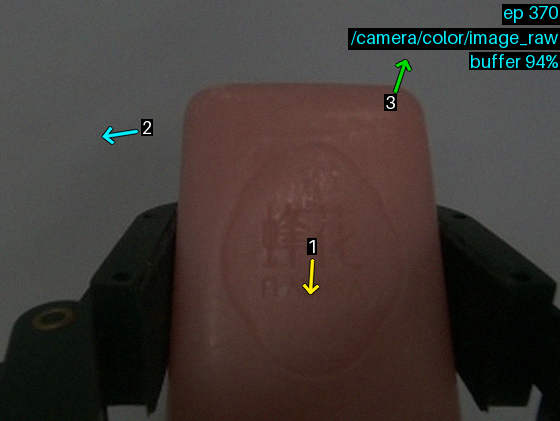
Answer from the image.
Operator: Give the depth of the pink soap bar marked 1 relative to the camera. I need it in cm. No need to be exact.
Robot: around 7 cm
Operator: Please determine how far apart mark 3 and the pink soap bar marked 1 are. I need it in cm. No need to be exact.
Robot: around 14 cm
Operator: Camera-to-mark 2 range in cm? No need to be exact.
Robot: around 16 cm
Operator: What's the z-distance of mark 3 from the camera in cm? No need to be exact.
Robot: around 18 cm
